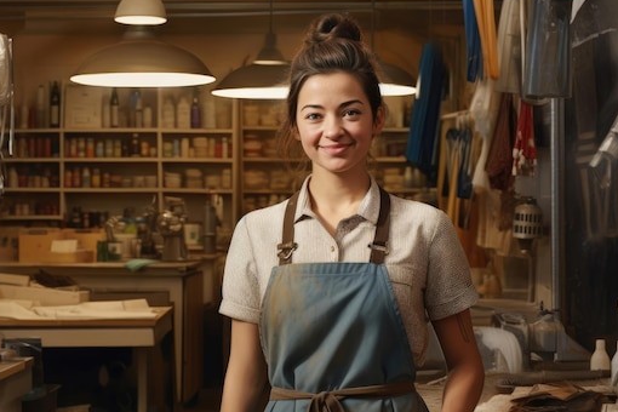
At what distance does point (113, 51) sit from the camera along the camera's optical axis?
5.73 m

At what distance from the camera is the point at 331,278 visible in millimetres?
2020

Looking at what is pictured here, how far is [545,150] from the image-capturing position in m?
5.24

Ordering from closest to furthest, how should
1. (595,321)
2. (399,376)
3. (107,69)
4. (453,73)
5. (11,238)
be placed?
(399,376) < (595,321) < (107,69) < (453,73) < (11,238)

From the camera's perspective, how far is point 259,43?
11.1 metres

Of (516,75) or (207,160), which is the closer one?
(516,75)

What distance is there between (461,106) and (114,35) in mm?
4482

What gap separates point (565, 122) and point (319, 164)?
2.83 meters

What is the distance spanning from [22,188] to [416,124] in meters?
5.16

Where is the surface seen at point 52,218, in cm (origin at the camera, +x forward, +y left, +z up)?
(1092, 243, -12)

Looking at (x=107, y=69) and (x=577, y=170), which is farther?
(x=107, y=69)

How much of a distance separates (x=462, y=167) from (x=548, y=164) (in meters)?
1.22

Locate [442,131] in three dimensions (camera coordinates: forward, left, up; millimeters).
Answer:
(7356, -859, 478)

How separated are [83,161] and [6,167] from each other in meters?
0.76

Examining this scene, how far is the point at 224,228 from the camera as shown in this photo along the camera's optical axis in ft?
35.7

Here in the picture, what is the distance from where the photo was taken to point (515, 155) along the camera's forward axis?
5189 mm

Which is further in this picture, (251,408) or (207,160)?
(207,160)

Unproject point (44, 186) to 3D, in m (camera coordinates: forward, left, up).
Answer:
(10.92, 2.51, 0.19)

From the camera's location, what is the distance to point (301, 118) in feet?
6.77

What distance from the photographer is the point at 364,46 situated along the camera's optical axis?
84.1 inches

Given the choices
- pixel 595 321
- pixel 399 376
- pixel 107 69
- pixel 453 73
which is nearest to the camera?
pixel 399 376

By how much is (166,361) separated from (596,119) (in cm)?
360

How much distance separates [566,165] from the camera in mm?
4694
